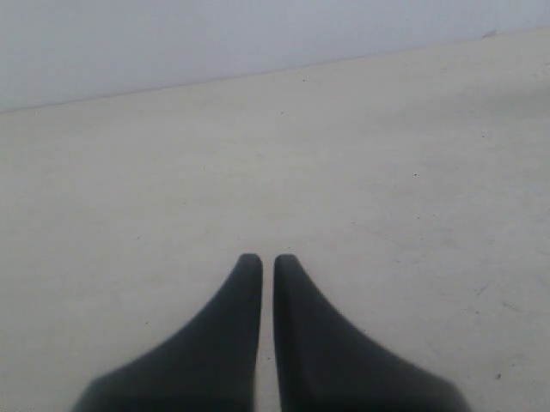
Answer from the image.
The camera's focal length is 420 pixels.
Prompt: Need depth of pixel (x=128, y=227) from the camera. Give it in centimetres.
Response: about 35.9 centimetres

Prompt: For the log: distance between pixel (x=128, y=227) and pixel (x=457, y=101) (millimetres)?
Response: about 352 millimetres

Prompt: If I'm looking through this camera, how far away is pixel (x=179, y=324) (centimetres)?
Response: about 28.7 centimetres

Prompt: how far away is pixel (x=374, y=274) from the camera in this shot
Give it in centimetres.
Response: about 29.2 centimetres

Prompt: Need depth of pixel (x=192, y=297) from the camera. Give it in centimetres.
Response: about 29.8 centimetres

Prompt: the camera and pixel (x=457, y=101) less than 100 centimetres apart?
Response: yes

